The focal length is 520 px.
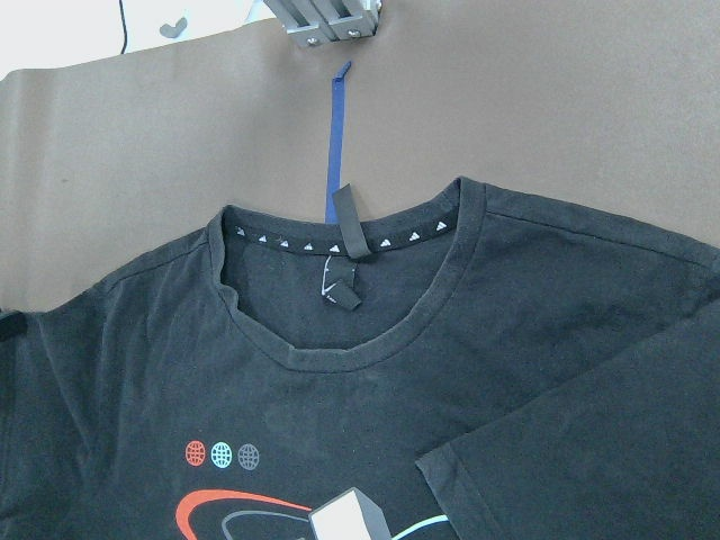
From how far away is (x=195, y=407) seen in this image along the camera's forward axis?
38.9cm

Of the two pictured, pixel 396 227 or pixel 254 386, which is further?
pixel 254 386

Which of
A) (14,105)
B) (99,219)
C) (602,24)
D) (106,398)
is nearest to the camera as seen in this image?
(602,24)

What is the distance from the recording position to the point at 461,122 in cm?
34.7

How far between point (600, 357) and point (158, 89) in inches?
16.03

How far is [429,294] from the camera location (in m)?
0.33

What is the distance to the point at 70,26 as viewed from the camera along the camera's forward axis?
67.2 cm

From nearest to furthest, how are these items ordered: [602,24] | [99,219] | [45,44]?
[602,24] < [99,219] < [45,44]

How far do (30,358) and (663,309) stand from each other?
50.1 centimetres

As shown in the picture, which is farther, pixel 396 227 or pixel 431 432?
pixel 396 227

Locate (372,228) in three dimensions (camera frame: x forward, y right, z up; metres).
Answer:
(0.353, 0.008, 0.027)

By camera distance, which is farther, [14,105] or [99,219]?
[14,105]

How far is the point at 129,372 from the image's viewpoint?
1.363 ft

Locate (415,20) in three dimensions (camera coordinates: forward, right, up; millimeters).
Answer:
(369, 39, 176)

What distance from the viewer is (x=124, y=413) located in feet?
1.35

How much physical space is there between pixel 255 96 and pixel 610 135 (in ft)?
0.85

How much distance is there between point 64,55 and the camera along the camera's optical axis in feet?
2.19

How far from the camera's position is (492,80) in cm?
34.3

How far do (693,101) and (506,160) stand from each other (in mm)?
107

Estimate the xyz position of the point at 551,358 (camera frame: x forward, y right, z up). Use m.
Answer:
(0.304, 0.111, -0.053)

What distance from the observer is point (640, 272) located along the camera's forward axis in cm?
29.2

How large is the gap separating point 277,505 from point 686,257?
29.7 cm

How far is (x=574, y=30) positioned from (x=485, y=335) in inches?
7.89
